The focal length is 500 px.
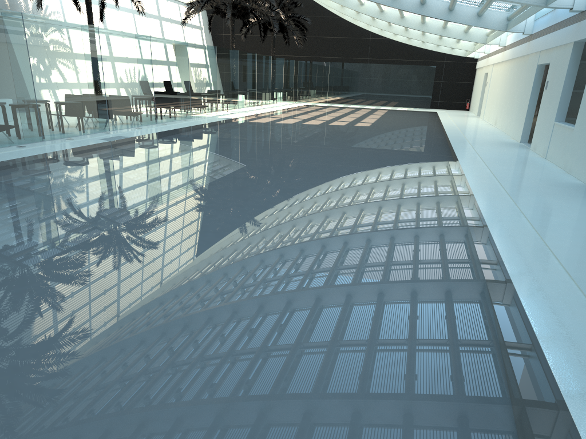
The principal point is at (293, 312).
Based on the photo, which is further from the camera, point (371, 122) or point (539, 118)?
point (371, 122)

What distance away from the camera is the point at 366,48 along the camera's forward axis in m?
34.3

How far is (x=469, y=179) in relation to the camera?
967 cm

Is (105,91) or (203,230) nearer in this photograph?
(203,230)

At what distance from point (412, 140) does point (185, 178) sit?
9.52 m

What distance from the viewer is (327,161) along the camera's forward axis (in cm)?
1110

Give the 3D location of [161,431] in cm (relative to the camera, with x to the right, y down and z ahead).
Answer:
(-67, 61, 255)

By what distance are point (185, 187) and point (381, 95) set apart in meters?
30.1

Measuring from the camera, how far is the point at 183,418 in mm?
2654

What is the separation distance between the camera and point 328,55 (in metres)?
35.0

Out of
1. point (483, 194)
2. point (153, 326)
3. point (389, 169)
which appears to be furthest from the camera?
point (389, 169)

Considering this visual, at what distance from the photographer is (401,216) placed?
683 cm

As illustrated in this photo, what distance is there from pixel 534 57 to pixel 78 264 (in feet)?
54.0

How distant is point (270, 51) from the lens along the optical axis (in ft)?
117

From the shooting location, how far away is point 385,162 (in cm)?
1137

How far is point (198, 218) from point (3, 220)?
226cm

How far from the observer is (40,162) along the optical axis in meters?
9.51

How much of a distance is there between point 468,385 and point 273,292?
183 centimetres

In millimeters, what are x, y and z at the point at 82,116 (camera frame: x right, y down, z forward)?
(-5528, -5141, 13115)

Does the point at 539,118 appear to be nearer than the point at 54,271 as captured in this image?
No

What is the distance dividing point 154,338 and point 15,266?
203 centimetres

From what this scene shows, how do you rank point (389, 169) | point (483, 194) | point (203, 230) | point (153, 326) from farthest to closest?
point (389, 169) → point (483, 194) → point (203, 230) → point (153, 326)

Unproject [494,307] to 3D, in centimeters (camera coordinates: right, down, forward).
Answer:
(168, -4, 414)
